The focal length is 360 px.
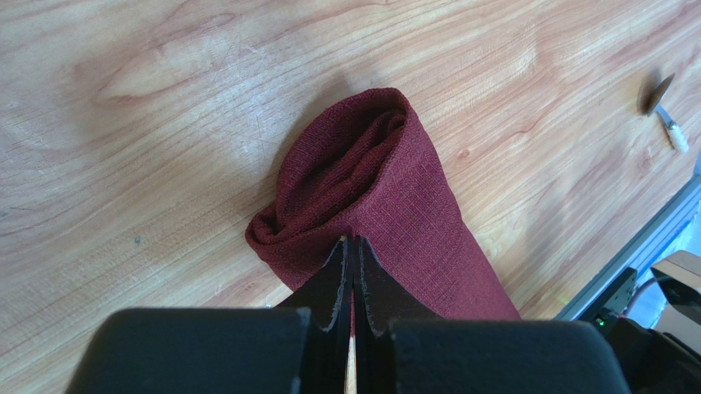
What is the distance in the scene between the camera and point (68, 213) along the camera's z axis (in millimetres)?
110

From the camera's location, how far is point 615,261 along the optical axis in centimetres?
43.3

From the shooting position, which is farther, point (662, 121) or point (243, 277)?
point (662, 121)

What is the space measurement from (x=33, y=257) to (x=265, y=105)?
8.8 cm

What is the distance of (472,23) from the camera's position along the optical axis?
172mm

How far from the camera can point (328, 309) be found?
7.6 centimetres

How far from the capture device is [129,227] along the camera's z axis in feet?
0.40

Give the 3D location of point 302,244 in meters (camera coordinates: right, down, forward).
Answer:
(-0.020, 0.017, 0.138)

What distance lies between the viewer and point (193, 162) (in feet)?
0.41

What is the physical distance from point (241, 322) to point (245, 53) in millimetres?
112

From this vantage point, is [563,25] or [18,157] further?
[563,25]

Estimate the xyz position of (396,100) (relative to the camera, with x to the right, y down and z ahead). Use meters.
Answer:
(0.017, -0.043, 0.151)

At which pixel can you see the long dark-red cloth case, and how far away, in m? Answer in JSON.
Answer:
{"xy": [395, 180], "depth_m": 0.152}

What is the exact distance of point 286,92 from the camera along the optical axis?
5.27 inches

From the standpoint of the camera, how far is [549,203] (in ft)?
0.93

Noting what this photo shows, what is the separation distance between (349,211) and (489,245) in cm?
15.4

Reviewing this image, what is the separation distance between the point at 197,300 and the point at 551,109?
23.9 centimetres

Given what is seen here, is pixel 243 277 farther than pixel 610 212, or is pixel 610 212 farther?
pixel 610 212
